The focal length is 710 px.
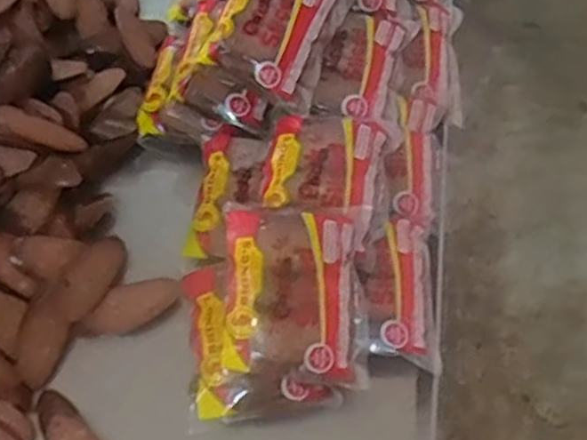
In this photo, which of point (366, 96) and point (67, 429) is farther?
point (366, 96)

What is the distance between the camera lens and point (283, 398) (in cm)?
56.9

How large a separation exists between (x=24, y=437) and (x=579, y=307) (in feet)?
3.943

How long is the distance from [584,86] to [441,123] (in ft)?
3.935

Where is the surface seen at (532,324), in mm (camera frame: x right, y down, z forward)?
(486, 212, 1467)

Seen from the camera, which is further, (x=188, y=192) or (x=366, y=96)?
(x=188, y=192)

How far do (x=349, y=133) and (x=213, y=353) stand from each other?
0.720ft

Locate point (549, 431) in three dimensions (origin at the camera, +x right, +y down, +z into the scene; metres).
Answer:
(0.474, 0.393, 1.342)

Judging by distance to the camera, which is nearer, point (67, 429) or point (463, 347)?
point (67, 429)

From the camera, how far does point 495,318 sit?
57.80 inches

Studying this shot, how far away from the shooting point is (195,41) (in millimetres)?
678

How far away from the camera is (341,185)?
60.5 centimetres

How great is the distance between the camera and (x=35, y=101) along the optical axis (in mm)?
649

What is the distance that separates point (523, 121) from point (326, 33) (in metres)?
1.128

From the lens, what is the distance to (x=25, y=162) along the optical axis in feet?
2.028

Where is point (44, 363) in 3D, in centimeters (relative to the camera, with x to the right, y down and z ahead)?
(-21.1, 12.1, 60.3)

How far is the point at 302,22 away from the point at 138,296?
0.935 feet

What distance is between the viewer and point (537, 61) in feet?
5.780

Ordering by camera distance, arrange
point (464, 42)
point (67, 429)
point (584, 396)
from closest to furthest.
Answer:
point (67, 429)
point (584, 396)
point (464, 42)

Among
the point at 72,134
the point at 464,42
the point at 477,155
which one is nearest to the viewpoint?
the point at 72,134

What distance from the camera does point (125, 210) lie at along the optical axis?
700 mm

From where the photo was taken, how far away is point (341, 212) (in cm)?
58.2

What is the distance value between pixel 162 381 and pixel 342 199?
0.219 m
